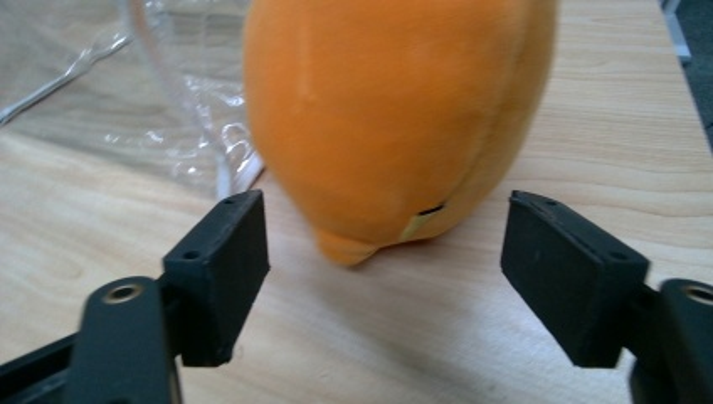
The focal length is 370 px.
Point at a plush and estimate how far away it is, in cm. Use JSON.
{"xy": [396, 118], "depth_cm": 9.4}
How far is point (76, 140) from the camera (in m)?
0.257
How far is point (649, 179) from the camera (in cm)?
17.2
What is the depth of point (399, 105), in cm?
9.1
